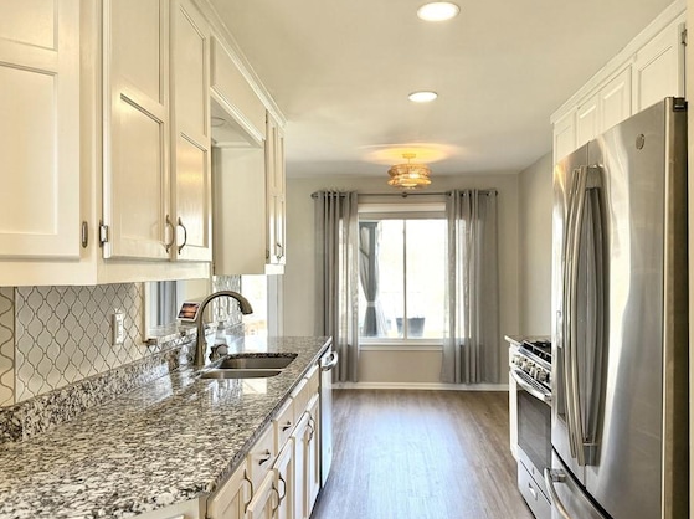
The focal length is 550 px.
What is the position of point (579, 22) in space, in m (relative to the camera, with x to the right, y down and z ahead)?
(0.98, -1.00, 2.32)

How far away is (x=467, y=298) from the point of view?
6.24 meters

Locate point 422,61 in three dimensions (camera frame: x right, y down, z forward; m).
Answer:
(0.38, -1.00, 2.79)

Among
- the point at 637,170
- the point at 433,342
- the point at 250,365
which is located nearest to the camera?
the point at 637,170

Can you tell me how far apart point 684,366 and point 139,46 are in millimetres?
1722

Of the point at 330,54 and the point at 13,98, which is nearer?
the point at 13,98

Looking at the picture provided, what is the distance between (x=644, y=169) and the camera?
146 cm

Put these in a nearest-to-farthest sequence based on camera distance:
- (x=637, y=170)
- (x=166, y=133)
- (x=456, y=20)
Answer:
(x=637, y=170) → (x=166, y=133) → (x=456, y=20)

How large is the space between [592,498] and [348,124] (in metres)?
3.02

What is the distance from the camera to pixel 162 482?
1.23 metres

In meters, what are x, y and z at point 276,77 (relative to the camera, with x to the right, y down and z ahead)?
(-0.39, -1.00, 3.04)

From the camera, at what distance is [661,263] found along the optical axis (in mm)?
1380

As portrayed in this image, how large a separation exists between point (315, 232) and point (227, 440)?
5.00 m

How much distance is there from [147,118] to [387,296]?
5139 mm

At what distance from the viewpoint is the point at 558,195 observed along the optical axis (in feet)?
6.84

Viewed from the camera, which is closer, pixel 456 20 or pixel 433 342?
pixel 456 20

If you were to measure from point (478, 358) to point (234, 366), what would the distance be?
3.88 metres

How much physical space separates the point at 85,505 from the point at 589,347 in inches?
57.3

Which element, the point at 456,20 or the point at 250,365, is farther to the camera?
the point at 250,365

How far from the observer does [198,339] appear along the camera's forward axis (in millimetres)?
2764

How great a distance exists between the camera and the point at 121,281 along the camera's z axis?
4.87 ft

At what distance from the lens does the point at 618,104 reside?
268 centimetres

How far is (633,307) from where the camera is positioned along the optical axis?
4.89ft
